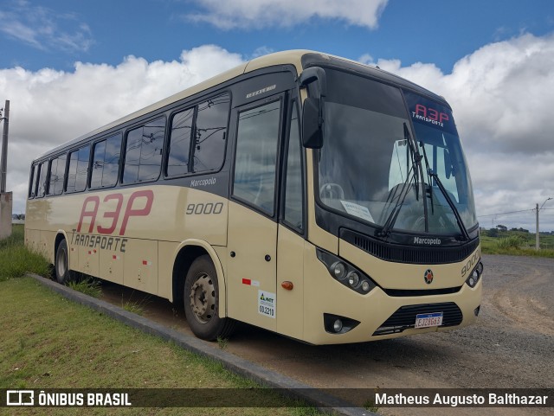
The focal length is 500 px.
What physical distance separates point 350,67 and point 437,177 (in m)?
1.53

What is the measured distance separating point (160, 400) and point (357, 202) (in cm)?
253

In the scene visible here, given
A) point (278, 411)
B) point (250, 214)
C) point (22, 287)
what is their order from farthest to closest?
point (22, 287)
point (250, 214)
point (278, 411)

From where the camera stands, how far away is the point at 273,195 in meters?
5.31

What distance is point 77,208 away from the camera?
11.2m

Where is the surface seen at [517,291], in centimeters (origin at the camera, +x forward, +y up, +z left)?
(1206, -200, -577)

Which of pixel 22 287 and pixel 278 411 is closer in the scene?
pixel 278 411

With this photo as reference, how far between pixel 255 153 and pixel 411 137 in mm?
1743

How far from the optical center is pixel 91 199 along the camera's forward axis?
411 inches

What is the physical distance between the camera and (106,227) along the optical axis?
9.52m

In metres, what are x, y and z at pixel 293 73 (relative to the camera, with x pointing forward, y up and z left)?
(5.30, 1.42, -0.17)

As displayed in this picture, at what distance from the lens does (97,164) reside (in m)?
10.5

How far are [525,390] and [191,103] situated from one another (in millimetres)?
5453

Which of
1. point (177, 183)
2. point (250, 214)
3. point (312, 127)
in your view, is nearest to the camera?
point (312, 127)

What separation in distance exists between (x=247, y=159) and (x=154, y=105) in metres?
3.31

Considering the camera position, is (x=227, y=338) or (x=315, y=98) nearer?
(x=315, y=98)

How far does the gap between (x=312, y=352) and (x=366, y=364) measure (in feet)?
2.22

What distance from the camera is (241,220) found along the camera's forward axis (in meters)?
5.75

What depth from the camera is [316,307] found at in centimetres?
466

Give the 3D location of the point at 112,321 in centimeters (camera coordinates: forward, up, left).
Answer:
(703, -159, 231)

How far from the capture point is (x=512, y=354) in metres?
6.14

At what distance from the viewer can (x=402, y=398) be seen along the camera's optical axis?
448 centimetres
